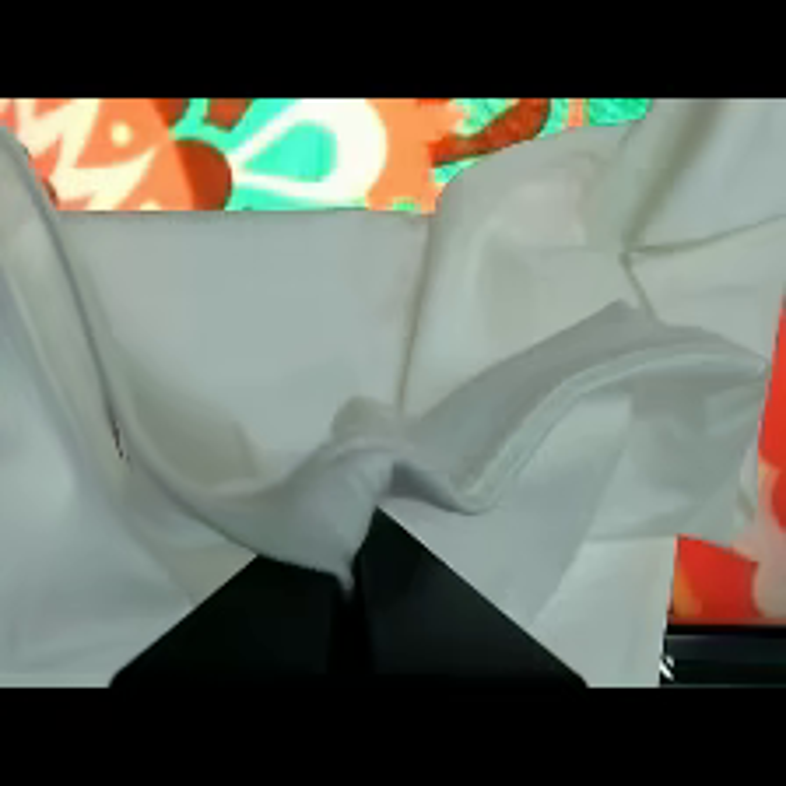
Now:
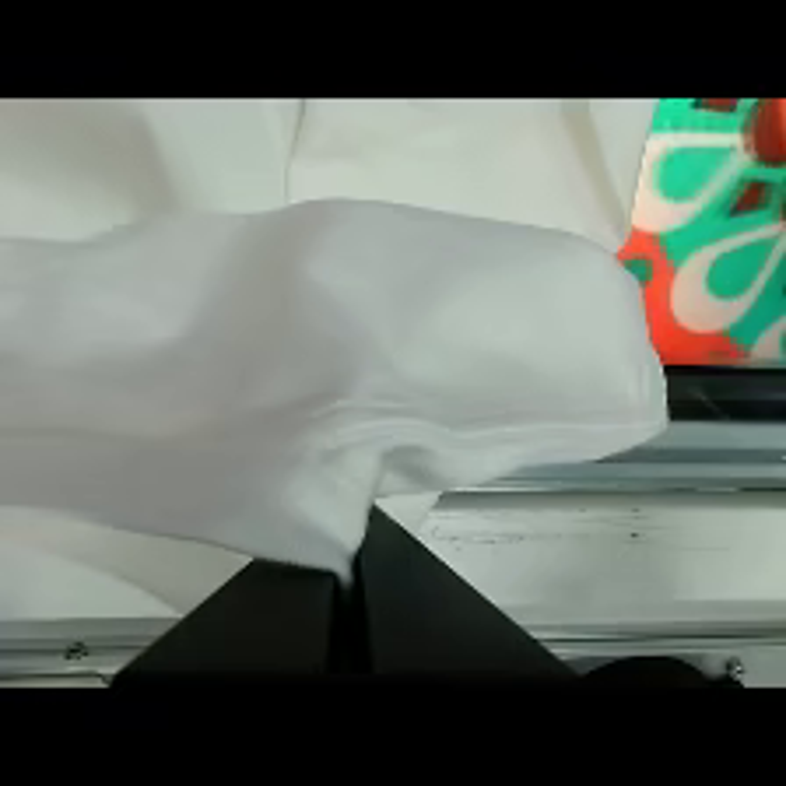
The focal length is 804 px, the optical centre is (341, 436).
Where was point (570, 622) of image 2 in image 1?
out of view
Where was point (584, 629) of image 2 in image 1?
out of view
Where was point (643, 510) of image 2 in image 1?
out of view
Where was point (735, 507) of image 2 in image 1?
out of view
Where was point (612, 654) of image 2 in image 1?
out of view
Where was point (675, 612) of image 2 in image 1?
out of view
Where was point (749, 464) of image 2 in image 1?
out of view
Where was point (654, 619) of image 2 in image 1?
out of view
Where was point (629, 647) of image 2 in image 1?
out of view
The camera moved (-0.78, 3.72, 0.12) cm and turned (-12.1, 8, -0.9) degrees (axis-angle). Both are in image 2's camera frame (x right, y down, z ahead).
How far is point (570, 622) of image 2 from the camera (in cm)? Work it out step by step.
In image 1: out of view, so can't triangulate
Depth by eye: about 42.7 cm
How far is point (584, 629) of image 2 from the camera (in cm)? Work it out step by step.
In image 1: out of view, so can't triangulate
Depth by eye: about 42.9 cm
